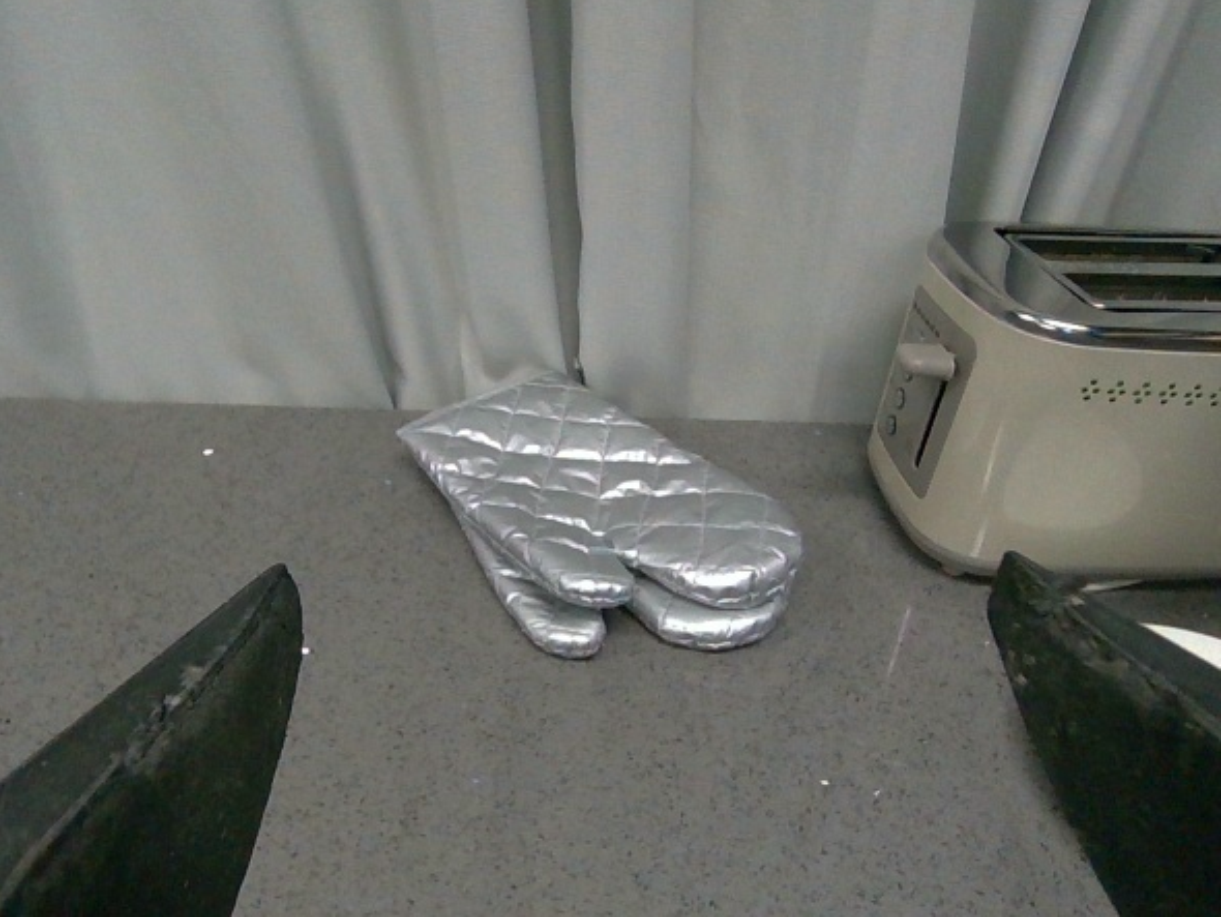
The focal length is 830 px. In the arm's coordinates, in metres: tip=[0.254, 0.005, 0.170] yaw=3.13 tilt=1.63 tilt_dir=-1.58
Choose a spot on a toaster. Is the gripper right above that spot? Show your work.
Toaster: pixel (1048, 429)
Going straight down, the gripper lands: below the image
Error right in the image ≈ 0.266 m
Error up in the image ≈ 0.322 m
Image right, in the arm's axes = (cos(yaw), sin(yaw)) = (cos(3.13), sin(3.13)) = (-1.000, 0.012)
Image up, in the arm's axes = (-sin(yaw), cos(yaw)) = (-0.012, -1.000)
Move = error right * image right + error up * image up = 0.266 * (-1.000, 0.012) + 0.322 * (-0.012, -1.000) = (-0.270, -0.319) m
New position = tip + move = (0.254, 0.005) + (-0.270, -0.319) = (-0.016, -0.314) m
Length of the move = sqrt((-0.270)^2 + (-0.319)^2) = 0.418 m
Lined up (within 0.02 m)? 0.418 >= 0.02, so no
